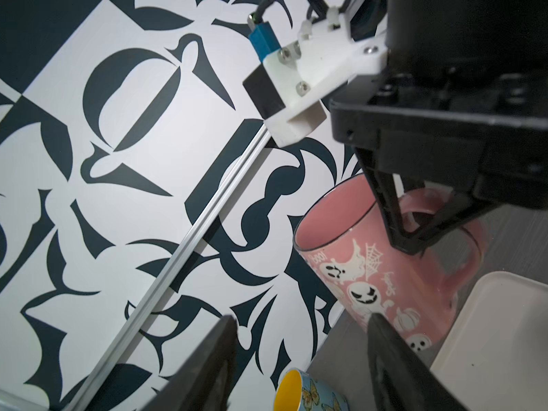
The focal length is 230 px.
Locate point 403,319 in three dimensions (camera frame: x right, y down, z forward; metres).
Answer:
(0.094, 0.077, 0.158)

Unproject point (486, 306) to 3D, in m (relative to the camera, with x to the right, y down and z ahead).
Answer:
(0.314, 0.140, 0.310)

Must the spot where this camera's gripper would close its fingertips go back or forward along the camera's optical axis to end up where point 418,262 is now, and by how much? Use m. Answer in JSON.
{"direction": "forward", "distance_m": 0.051}

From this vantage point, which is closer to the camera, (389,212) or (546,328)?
(389,212)

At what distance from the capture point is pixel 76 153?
512mm

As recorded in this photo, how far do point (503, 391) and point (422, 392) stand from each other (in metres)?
0.349

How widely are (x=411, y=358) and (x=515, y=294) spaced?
373 millimetres

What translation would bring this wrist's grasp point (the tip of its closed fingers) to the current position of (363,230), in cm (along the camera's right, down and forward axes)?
(4.6, -3.3, 4.3)

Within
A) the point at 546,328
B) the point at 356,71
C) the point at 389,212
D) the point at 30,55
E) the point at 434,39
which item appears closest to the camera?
the point at 434,39

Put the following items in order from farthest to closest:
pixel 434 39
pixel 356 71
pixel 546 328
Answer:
pixel 546 328 → pixel 356 71 → pixel 434 39

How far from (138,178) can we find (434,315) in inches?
22.27

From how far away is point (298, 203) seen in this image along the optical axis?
590mm

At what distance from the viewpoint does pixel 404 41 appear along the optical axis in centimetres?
7.1

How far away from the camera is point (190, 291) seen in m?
0.570

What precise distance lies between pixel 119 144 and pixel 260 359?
1.877ft

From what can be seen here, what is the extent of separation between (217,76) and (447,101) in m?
0.563

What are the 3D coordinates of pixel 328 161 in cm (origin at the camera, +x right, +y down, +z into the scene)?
(14.8, -11.1, 59.1)

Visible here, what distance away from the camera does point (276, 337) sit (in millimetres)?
608

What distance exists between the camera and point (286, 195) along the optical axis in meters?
0.584

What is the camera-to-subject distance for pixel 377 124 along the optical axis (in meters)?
0.067

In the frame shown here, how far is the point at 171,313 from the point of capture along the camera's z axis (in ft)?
1.863

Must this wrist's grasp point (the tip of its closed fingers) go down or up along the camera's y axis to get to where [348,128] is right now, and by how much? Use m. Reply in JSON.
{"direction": "up", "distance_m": 0.072}

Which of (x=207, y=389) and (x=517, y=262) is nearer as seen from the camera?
(x=207, y=389)

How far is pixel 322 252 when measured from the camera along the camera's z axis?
151 mm

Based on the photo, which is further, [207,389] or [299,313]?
[299,313]

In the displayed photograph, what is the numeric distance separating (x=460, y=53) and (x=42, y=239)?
692mm

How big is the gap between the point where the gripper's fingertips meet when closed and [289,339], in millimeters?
587
